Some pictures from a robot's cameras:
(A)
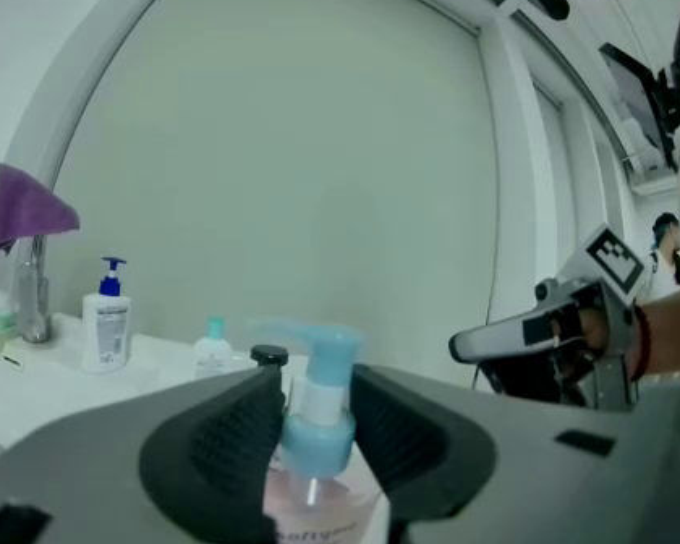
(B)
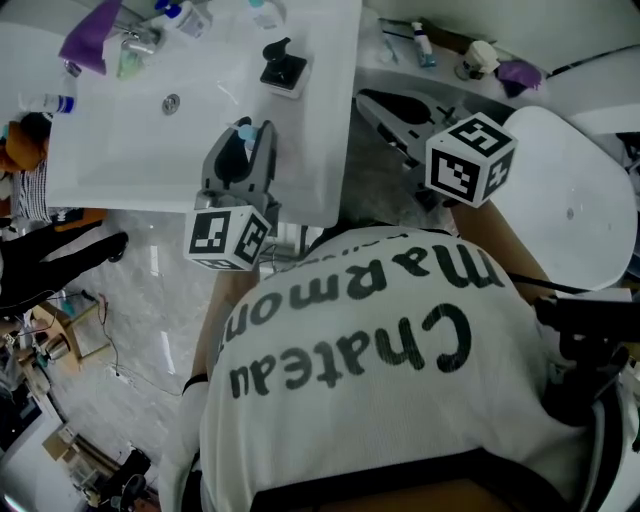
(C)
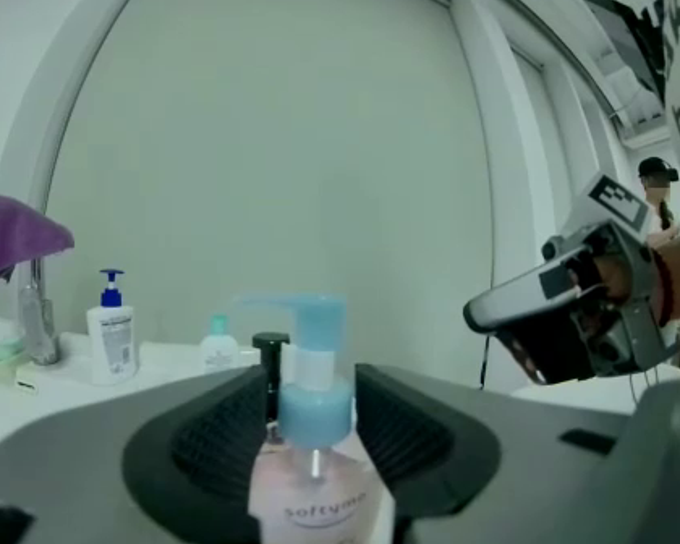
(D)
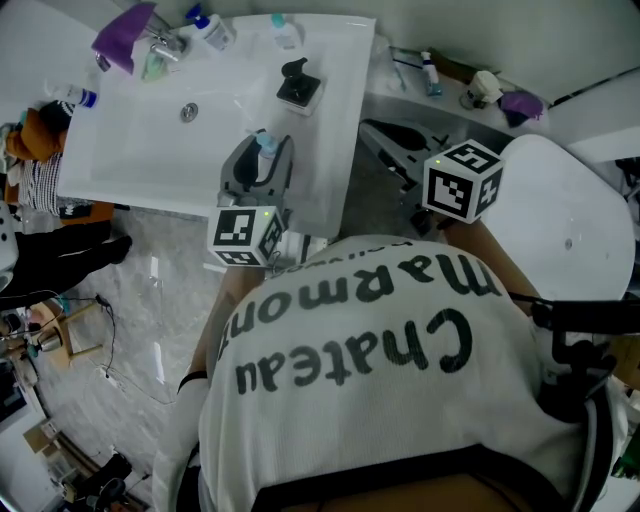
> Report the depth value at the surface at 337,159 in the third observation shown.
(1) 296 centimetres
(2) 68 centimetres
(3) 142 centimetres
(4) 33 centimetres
2
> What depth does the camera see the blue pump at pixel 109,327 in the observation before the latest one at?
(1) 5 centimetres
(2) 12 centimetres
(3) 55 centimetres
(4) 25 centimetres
4
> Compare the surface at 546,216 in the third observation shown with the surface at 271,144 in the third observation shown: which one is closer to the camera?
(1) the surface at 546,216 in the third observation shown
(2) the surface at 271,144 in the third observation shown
2
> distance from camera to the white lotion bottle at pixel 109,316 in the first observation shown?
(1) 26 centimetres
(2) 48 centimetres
1
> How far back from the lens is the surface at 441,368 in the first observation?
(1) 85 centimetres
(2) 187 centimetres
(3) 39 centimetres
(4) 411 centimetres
1
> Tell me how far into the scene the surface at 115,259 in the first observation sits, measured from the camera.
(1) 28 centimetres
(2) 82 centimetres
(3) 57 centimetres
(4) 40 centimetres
1
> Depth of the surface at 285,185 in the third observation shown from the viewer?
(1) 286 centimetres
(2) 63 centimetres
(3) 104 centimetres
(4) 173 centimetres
2
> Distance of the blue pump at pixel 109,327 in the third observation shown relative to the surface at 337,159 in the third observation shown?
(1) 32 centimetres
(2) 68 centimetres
2
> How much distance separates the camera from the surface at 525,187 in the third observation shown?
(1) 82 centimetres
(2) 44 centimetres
1
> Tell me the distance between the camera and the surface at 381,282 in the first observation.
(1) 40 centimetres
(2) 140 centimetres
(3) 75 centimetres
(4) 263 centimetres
3
